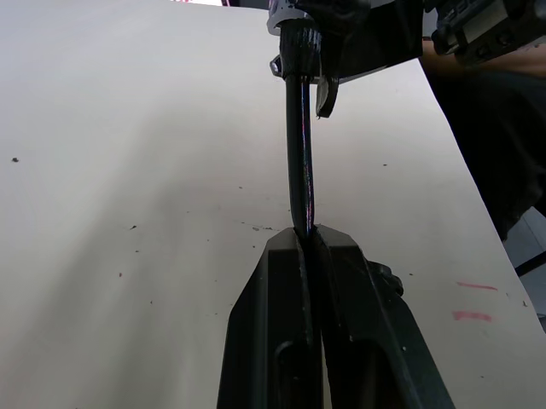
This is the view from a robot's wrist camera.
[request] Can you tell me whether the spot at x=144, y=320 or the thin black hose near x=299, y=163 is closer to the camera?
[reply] The thin black hose near x=299, y=163.
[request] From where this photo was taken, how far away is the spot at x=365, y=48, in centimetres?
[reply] Roughly 14.0 cm.
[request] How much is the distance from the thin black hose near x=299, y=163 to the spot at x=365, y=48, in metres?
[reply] Roughly 0.078 m.
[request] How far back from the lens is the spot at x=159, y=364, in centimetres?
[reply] Roughly 14.1 cm.
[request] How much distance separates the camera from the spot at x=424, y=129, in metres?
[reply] Roughly 0.291 m.
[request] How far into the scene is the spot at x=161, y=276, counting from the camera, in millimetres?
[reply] Roughly 171 mm.
